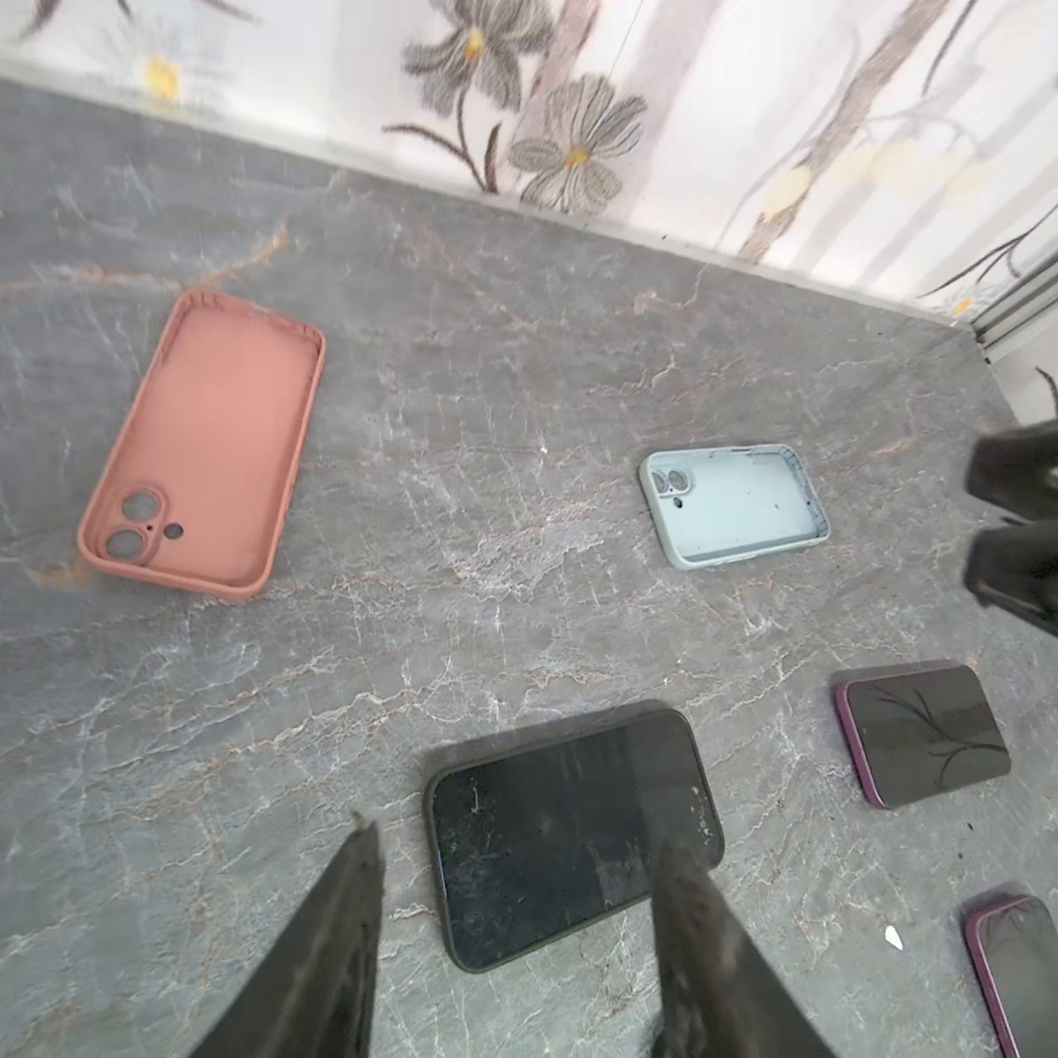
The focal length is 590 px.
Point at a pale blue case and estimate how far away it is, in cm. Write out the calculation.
Pixel: (731, 501)
Opposite edges: (723, 447), (745, 558)
Apparent size = sqrt((745 - 723)^2 + (558 - 447)^2) = 113 px
Physical size: about 7.8 cm
Distance from the camera = focal length * physical size / apparent size = 590 * 7.8 / 113 = 40.7 cm
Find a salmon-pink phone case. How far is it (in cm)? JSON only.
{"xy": [184, 516], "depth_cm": 26.8}
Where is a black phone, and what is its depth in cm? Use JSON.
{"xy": [548, 821], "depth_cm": 27.2}
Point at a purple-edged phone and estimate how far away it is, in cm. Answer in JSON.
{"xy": [1037, 1004], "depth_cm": 33.8}
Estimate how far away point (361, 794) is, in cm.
25.6
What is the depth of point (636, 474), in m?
0.389
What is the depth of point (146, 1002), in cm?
20.4
